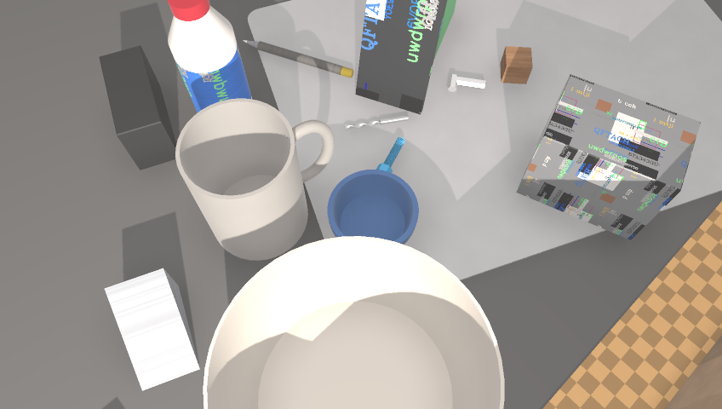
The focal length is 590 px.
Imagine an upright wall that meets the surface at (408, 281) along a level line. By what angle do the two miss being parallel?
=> 13 degrees
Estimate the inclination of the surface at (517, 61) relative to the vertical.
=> 90 degrees
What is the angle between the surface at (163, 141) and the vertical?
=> 0 degrees
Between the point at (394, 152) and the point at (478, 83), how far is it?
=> 117 millimeters
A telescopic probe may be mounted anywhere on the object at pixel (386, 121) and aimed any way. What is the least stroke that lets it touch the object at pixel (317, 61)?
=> 55 millimeters
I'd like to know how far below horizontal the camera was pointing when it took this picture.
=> 63 degrees
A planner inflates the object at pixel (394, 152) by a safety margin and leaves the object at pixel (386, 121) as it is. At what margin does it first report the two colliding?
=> 21 millimeters
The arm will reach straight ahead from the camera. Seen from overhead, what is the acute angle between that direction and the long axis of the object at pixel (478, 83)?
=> 79 degrees
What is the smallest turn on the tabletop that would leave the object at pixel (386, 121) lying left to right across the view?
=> 11 degrees
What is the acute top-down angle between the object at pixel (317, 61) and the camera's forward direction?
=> 69 degrees
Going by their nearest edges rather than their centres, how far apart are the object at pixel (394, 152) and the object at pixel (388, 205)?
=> 11 millimeters
